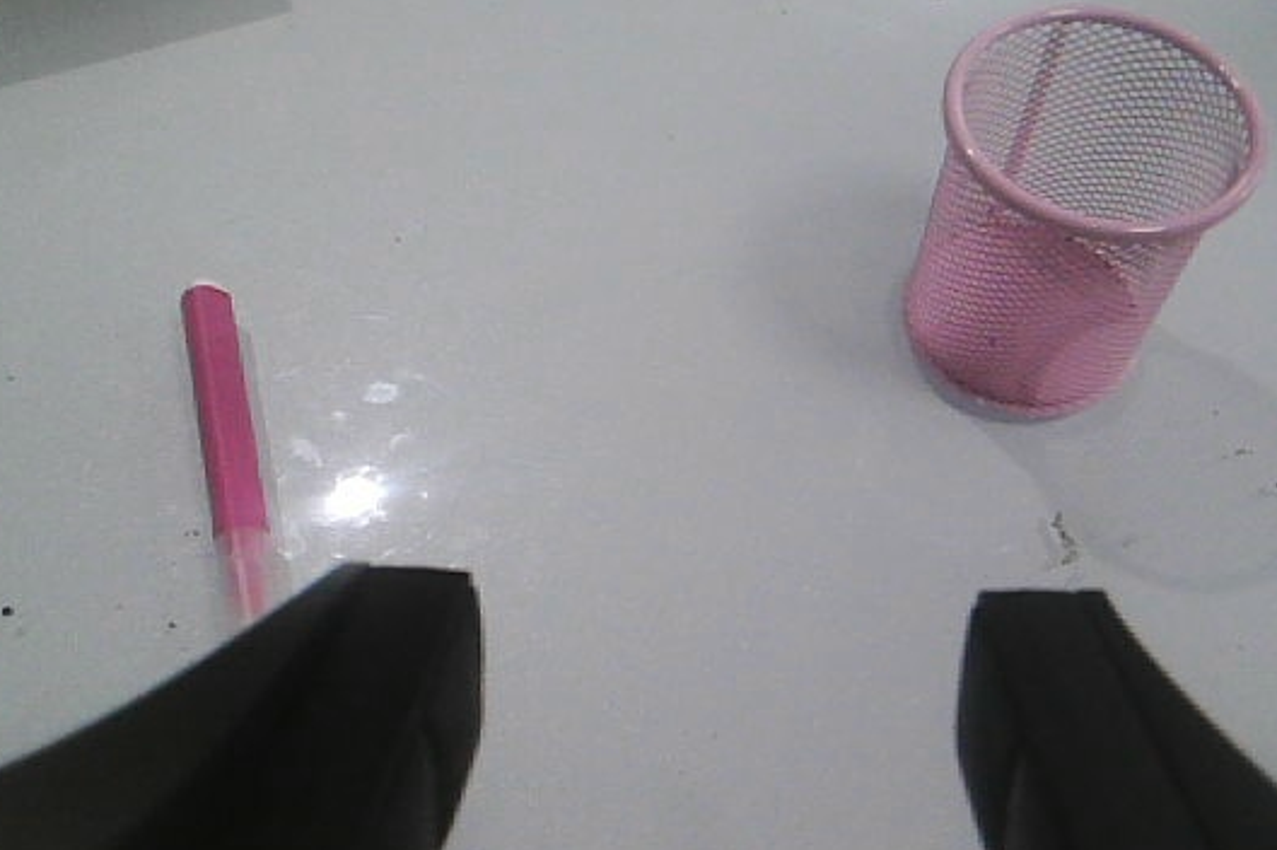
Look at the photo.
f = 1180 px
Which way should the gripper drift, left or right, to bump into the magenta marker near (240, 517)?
left

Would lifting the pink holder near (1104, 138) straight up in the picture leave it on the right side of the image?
yes

